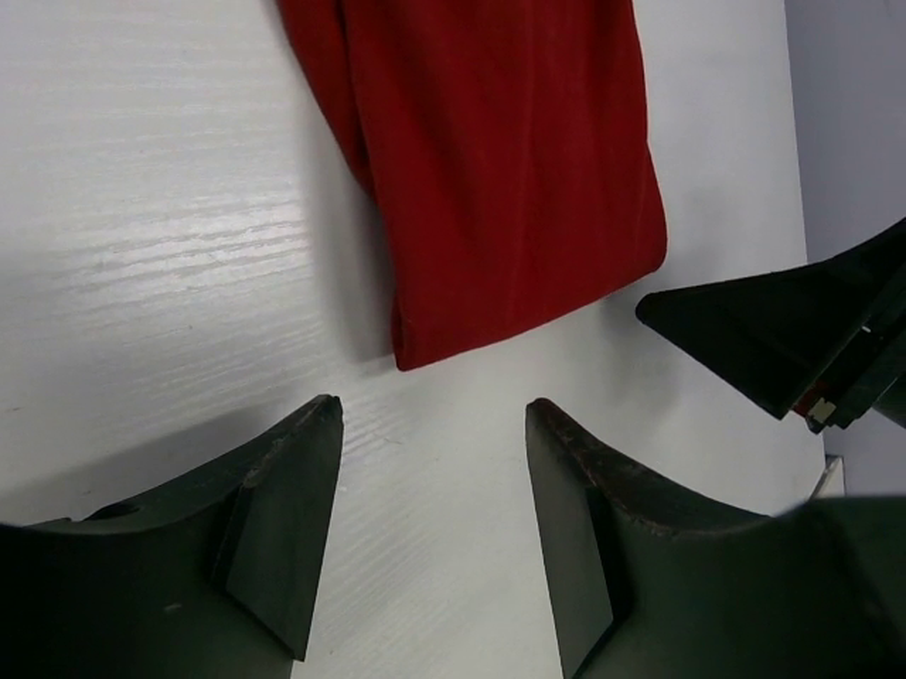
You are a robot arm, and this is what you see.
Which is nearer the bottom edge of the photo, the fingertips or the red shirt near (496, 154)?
the fingertips
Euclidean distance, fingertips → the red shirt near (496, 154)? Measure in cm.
about 9.7 centimeters
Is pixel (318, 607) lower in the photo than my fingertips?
yes
